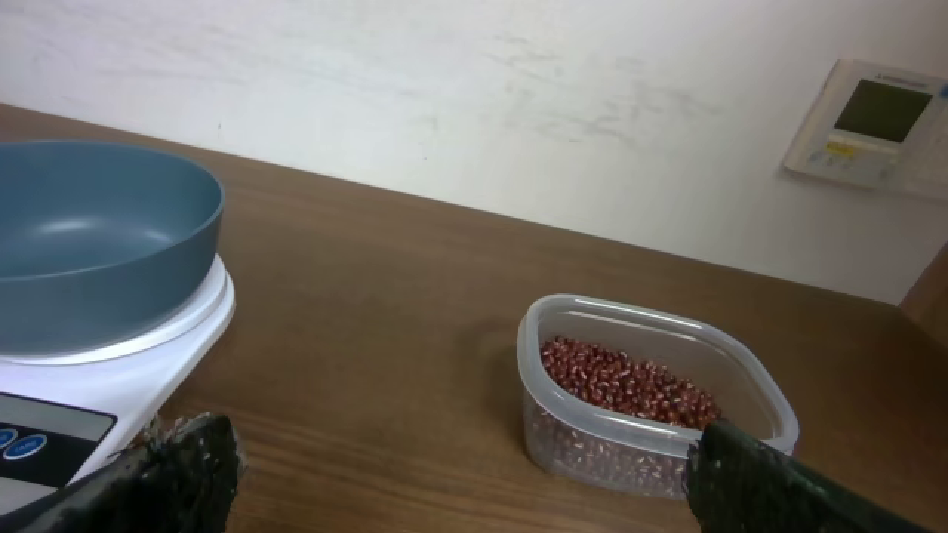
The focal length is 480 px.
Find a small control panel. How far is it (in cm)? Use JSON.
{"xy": [874, 119], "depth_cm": 52.8}
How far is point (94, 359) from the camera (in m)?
0.257
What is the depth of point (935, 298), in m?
0.604
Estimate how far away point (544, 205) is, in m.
0.618
